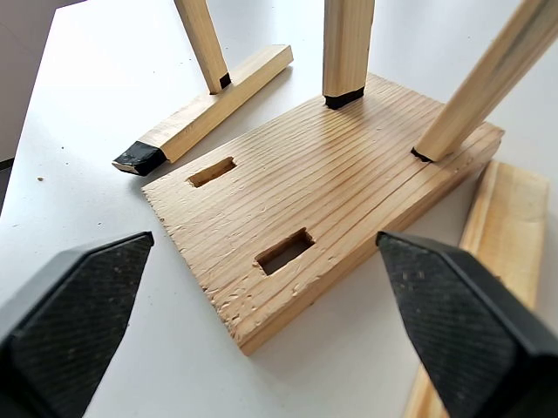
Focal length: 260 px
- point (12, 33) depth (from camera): 93 centimetres
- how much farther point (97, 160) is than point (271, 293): 12 centimetres
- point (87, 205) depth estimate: 22 centimetres
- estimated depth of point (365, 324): 15 centimetres
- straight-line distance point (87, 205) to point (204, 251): 13 centimetres
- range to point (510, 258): 14 centimetres
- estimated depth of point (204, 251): 16 centimetres
